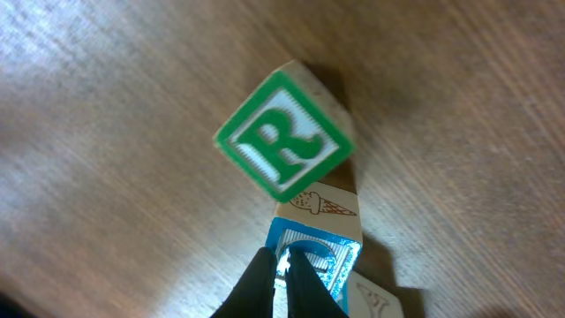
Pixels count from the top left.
Say the depth of pixel (546, 278).
Around 4.6 in.
What distance is pixel (455, 206) from the camera at?
I'd estimate 4.4 in.
Looking at this photo, what's the depth of pixel (485, 268)?
4.7 in from the camera.
Report the depth value at pixel (206, 171).
The depth is 4.9 in.
